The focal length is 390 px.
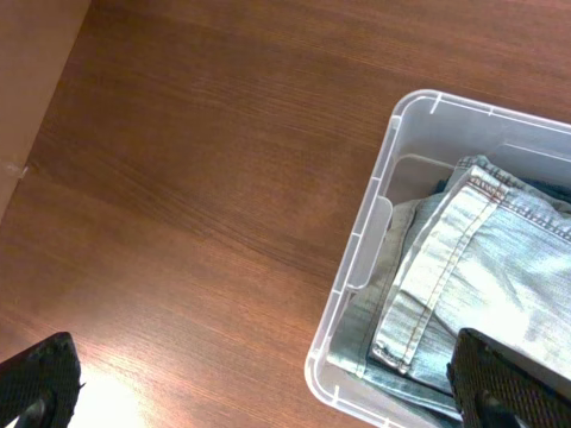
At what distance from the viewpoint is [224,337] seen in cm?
46.8

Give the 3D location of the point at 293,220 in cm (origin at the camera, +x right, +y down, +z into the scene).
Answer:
(0.9, 0.8, 47.5)

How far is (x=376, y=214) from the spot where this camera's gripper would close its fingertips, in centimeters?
27.3

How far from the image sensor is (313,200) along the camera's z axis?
474 millimetres

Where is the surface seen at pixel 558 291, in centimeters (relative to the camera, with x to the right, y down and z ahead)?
(23.1, 6.6, 33.4)

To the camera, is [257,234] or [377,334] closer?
[377,334]

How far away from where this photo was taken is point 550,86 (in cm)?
45.0

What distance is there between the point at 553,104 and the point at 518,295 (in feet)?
0.803

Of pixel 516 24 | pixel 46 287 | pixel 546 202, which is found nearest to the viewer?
pixel 546 202

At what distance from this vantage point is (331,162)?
478mm

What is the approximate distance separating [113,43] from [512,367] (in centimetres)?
63.1

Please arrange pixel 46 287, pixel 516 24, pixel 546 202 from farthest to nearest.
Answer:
pixel 46 287, pixel 516 24, pixel 546 202

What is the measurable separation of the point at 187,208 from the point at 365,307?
258 mm

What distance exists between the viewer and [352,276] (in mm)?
351

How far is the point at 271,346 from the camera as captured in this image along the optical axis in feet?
1.500

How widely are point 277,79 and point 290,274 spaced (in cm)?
25.2

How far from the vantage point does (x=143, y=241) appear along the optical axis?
503mm

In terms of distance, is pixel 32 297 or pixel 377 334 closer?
pixel 377 334

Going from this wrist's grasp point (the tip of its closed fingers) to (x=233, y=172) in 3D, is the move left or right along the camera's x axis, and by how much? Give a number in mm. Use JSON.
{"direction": "left", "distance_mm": 62}

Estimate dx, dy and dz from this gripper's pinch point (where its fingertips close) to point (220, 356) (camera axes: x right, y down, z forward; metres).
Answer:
(-0.074, 0.139, 0.370)

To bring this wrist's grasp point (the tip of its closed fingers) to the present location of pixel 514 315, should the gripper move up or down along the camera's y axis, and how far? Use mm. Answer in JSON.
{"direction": "down", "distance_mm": 53}

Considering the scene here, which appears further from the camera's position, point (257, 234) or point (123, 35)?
point (123, 35)

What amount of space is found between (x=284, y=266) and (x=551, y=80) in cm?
37.5

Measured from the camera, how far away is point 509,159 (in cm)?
38.0

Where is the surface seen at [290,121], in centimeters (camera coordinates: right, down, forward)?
(0.6, -11.7, 49.4)

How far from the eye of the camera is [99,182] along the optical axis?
52.6cm

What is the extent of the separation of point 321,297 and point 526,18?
410 mm
